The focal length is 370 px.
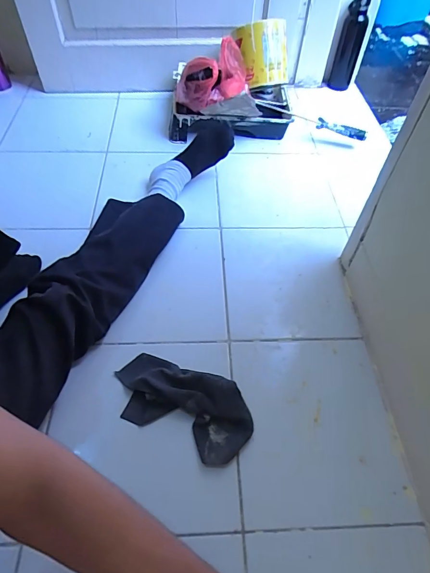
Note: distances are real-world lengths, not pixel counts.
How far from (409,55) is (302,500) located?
6.124 feet

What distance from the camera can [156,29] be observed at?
1128 mm

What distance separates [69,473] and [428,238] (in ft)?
2.21

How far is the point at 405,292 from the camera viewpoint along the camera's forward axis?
2.395 ft

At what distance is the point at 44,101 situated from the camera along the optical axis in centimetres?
119.0

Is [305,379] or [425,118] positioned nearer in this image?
[425,118]

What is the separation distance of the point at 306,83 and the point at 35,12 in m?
0.87

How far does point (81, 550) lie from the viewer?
30.7 cm

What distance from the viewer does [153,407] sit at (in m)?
0.60

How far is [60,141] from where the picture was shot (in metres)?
1.07

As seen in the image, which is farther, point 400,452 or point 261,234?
point 261,234

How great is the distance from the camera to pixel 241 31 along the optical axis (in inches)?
40.86

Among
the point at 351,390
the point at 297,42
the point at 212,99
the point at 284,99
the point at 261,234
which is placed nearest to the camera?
the point at 351,390

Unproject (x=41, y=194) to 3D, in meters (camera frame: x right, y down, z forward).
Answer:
(-0.472, -0.250, 1.009)

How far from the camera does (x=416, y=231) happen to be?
2.220 ft

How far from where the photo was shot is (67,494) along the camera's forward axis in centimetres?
29.3

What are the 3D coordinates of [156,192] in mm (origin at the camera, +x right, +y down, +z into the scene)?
(-136, -217, 857)

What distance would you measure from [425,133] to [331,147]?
1.904ft

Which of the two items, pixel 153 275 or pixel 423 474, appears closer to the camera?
pixel 423 474

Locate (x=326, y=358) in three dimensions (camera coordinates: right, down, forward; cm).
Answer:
(20.3, 13.1, 67.7)

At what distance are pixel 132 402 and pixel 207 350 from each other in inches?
6.25

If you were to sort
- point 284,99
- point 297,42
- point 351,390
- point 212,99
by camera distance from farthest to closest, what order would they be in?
point 297,42 → point 284,99 → point 212,99 → point 351,390

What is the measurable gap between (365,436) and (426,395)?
126mm
